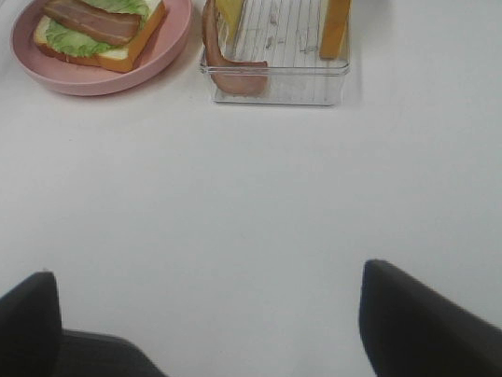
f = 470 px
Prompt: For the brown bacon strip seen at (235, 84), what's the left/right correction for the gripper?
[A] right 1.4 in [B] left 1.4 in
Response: A

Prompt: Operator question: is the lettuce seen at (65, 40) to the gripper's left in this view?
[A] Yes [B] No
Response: A

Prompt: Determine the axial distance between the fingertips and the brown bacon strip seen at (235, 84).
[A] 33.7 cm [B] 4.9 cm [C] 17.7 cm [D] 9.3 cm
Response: A

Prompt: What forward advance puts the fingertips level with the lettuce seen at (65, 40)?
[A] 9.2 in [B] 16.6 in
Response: B

